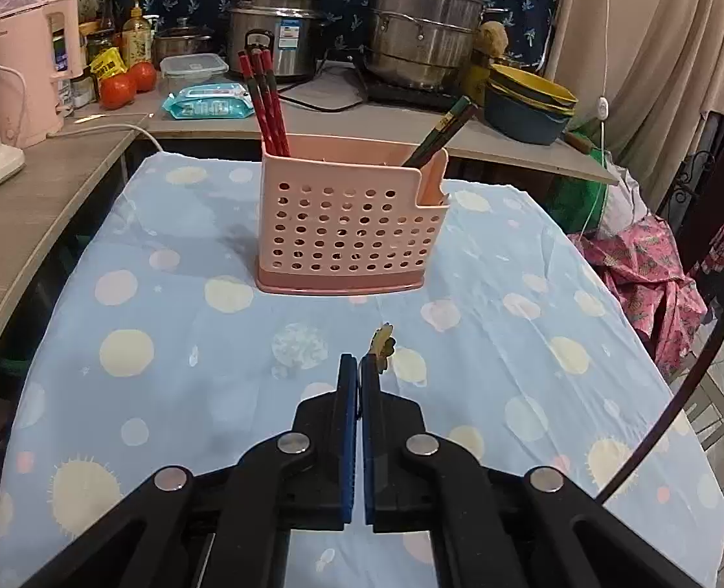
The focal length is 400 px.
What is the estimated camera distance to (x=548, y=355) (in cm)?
39.5

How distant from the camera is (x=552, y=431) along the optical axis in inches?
12.91

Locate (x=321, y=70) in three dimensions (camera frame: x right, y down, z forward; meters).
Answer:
(-0.119, -0.651, 1.029)

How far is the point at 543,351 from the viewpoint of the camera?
1.307ft

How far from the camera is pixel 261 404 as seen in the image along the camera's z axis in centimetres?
30.8

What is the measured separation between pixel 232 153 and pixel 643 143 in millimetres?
1386

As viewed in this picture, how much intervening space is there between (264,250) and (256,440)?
0.579 feet

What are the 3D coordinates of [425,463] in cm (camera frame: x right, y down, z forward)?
(1.3, 3.5, 7.6)

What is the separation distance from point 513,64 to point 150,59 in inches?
40.31

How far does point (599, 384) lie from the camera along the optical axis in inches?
14.85

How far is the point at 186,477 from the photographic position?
6.8cm

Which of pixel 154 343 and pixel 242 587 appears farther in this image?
pixel 154 343

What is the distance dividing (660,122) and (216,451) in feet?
5.098

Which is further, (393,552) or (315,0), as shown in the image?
(315,0)

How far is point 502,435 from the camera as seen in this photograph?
0.321 metres

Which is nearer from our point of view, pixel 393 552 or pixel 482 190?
pixel 393 552

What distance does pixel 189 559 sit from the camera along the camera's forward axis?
0.187 ft

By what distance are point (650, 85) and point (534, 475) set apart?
152.1 centimetres

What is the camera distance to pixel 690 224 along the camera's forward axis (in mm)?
961

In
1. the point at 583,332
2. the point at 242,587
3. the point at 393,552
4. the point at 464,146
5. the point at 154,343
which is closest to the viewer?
the point at 242,587

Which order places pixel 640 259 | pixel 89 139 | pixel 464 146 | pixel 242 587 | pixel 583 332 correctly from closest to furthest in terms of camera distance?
pixel 242 587
pixel 583 332
pixel 89 139
pixel 464 146
pixel 640 259

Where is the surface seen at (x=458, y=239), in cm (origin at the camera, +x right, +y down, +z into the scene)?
(13.3, -7.4, 53.2)
